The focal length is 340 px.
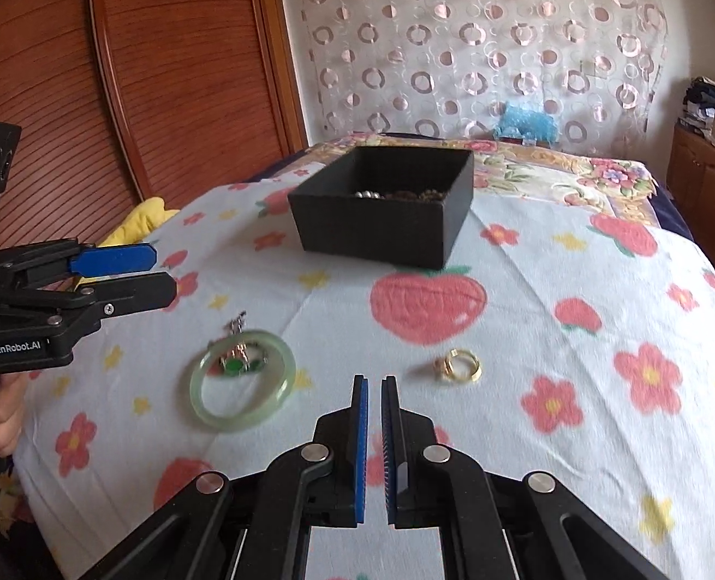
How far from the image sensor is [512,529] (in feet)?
0.195

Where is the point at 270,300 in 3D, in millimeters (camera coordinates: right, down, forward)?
(-66, 8, 252)

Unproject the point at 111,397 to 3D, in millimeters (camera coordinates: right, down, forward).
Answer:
(-191, 80, 198)

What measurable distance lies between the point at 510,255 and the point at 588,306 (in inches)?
3.01

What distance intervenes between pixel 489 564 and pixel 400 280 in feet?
0.694

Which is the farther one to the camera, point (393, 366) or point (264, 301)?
point (264, 301)

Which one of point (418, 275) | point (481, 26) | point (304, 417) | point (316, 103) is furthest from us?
point (316, 103)

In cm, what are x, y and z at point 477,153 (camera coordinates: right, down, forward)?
(47.0, -54.9, 119.9)

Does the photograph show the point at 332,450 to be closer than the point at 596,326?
Yes

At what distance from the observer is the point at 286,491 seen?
0.064m

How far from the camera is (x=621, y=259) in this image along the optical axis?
8.81 inches

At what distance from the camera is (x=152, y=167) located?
82.5 centimetres

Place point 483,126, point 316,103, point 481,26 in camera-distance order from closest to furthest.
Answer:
point 481,26 < point 483,126 < point 316,103

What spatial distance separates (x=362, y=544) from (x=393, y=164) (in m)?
0.326

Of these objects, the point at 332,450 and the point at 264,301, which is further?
the point at 264,301

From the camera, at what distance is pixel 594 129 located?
1.442m

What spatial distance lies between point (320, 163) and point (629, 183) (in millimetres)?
1169

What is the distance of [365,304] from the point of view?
0.232 m

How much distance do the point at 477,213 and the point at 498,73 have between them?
1874mm

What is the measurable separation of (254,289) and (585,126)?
208.8 centimetres

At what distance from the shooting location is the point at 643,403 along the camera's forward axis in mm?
130

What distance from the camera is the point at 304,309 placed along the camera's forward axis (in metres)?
0.238

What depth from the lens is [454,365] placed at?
18.1 centimetres
